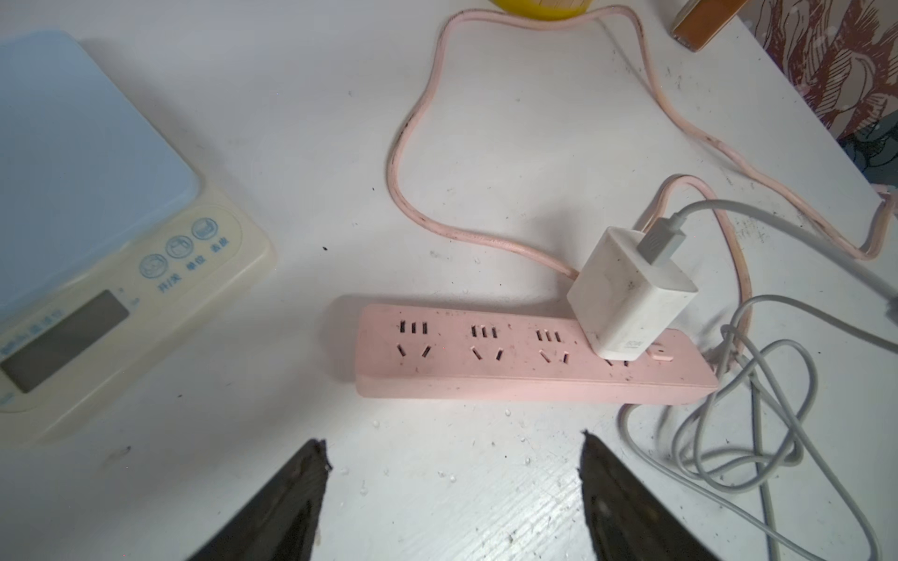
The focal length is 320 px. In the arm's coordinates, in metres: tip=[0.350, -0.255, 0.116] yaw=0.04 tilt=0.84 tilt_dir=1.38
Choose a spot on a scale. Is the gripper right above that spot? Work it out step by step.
Scale: pixel (129, 250)
Where the gripper would land: (404, 424)
Gap right in the image ~ -0.150 m
Gap up in the image ~ 0.083 m
Image right, in the arm's axes = (cos(yaw), sin(yaw)) = (cos(0.04), sin(0.04)) = (0.999, 0.040)
Image up, in the arm's axes = (-sin(yaw), cos(yaw)) = (-0.040, 0.999)
Move = gap right * image right + gap up * image up = -0.150 * (0.999, 0.040) + 0.083 * (-0.040, 0.999) = (-0.153, 0.077) m
Target = tip + move = (0.350, -0.255) + (-0.153, 0.077) = (0.197, -0.178) m
Distance to move = sqrt((-0.153)**2 + 0.077**2) = 0.171 m
Lined up (within 0.02 m)? 0.171 >= 0.02, so no
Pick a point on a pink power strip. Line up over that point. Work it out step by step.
Pink power strip: pixel (431, 353)
Where the gripper would land: (404, 424)
Gap right in the image ~ 0.009 m
Gap up in the image ~ 0.035 m
Image right, in the arm's axes = (cos(yaw), sin(yaw)) = (cos(0.04), sin(0.04)) = (0.999, 0.040)
Image up, in the arm's axes = (-sin(yaw), cos(yaw)) = (-0.040, 0.999)
Move = gap right * image right + gap up * image up = 0.009 * (0.999, 0.040) + 0.035 * (-0.040, 0.999) = (0.008, 0.035) m
Target = tip + move = (0.350, -0.255) + (0.008, 0.035) = (0.358, -0.220) m
Distance to move = sqrt(0.008**2 + 0.035**2) = 0.036 m
Already lined up (within 0.02 m)? 0.036 >= 0.02, so no
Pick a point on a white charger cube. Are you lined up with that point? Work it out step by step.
White charger cube: pixel (628, 297)
Where the gripper would land: (404, 424)
Gap right in the image ~ 0.111 m
Gap up in the image ~ 0.062 m
Image right, in the arm's axes = (cos(yaw), sin(yaw)) = (cos(0.04), sin(0.04)) = (0.999, 0.040)
Image up, in the arm's axes = (-sin(yaw), cos(yaw)) = (-0.040, 0.999)
Move = gap right * image right + gap up * image up = 0.111 * (0.999, 0.040) + 0.062 * (-0.040, 0.999) = (0.108, 0.066) m
Target = tip + move = (0.350, -0.255) + (0.108, 0.066) = (0.458, -0.189) m
Distance to move = sqrt(0.108**2 + 0.066**2) = 0.127 m
Lined up (within 0.02 m)? 0.127 >= 0.02, so no
